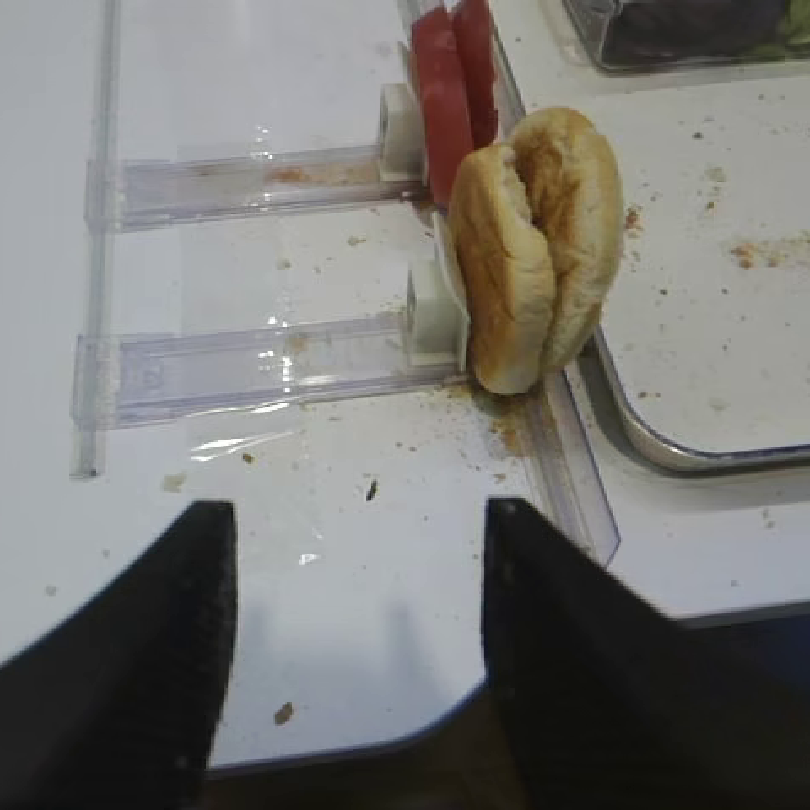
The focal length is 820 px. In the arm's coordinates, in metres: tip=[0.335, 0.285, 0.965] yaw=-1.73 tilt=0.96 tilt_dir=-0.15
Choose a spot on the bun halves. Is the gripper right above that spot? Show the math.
Bun halves: pixel (530, 253)
Where the gripper would land: (363, 747)
Error right in the picture ≈ 0.055 m
Error up in the picture ≈ 0.127 m
Picture right, in the arm's axes = (cos(yaw), sin(yaw)) = (cos(-1.73), sin(-1.73)) = (-0.159, -0.987)
Picture up, in the arm's axes = (-sin(yaw), cos(yaw)) = (0.987, -0.159)
Move = error right · picture right + error up · picture up = 0.055 · (-0.159, -0.987) + 0.127 · (0.987, -0.159) = (0.117, -0.074) m
Goal = tip + move = (0.335, 0.285) + (0.117, -0.074) = (0.452, 0.211) m
Distance to move = √(0.117² + (-0.074)²) = 0.138 m
Lined up (within 0.02 m)? 0.138 ≥ 0.02, so no
